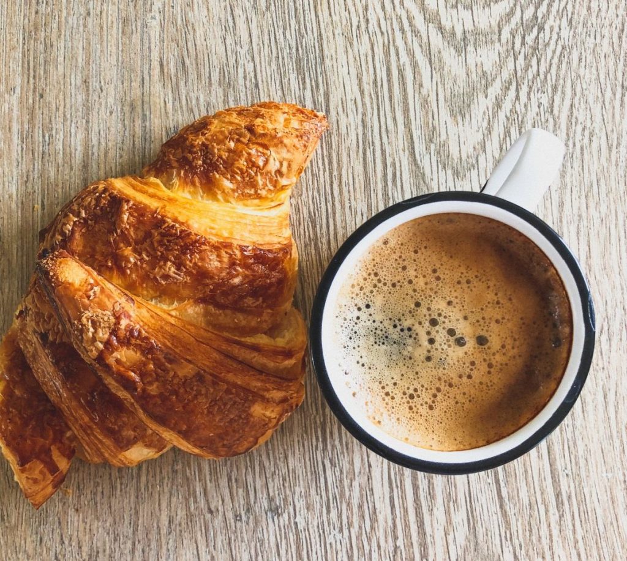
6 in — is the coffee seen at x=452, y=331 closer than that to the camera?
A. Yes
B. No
B
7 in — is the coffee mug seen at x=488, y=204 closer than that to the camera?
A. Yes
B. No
B
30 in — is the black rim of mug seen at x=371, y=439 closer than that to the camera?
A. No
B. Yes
B
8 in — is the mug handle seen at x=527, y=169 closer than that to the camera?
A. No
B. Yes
A
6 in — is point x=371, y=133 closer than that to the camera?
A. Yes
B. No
B
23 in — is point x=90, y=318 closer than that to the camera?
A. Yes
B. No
A
